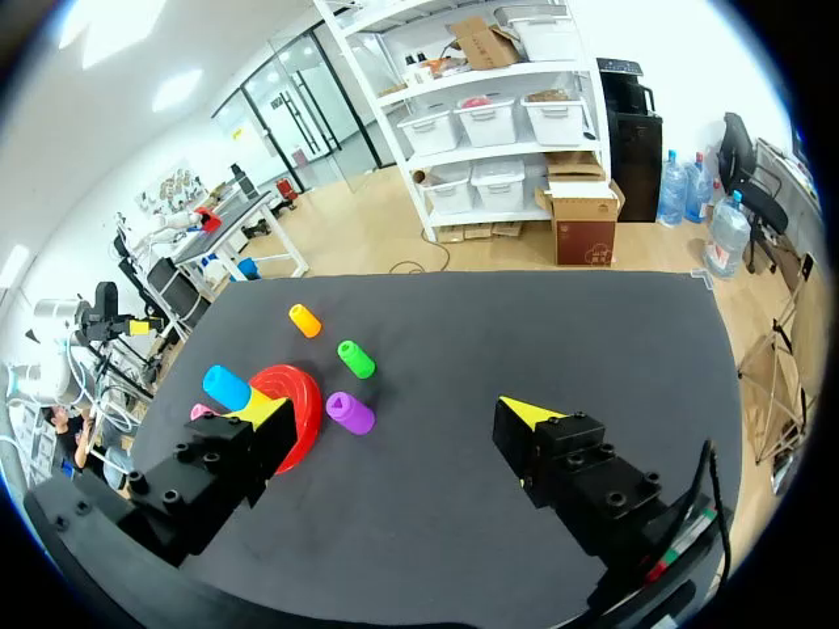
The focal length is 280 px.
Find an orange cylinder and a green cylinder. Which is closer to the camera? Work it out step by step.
Orange cylinder: at (302, 317), depth ≈ 42.9 cm
Green cylinder: at (354, 357), depth ≈ 33.5 cm
Compare the depths: 33.5 < 42.9
Answer: green cylinder
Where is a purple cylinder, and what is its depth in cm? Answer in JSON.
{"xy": [345, 409], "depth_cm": 27.0}
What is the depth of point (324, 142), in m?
3.711
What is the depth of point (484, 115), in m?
1.097
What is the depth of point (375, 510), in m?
0.231
